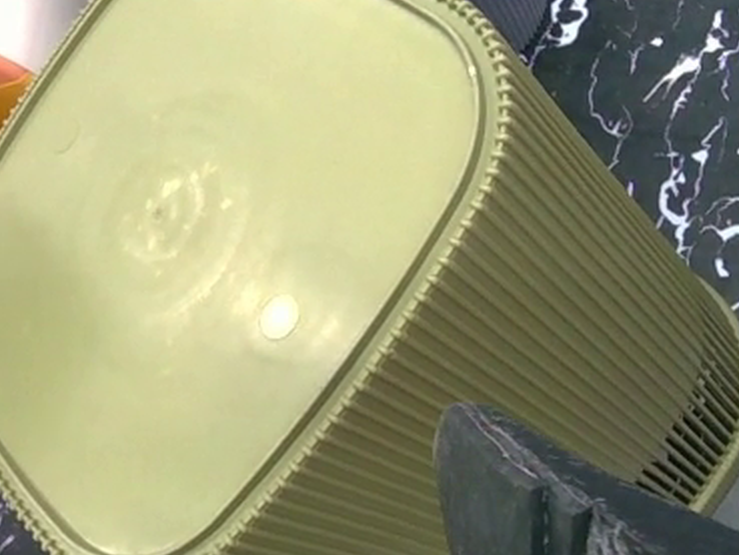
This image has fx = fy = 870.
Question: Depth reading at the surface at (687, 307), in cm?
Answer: Somewhere near 35.4 centimeters.

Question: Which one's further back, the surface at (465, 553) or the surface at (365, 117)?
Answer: The surface at (365, 117), by depth.

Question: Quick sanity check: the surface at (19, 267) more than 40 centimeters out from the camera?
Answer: no

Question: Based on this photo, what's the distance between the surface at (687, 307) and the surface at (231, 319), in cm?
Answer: The distance is about 19.4 centimeters.

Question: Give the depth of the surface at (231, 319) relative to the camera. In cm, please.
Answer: Somewhere near 24.4 centimeters.

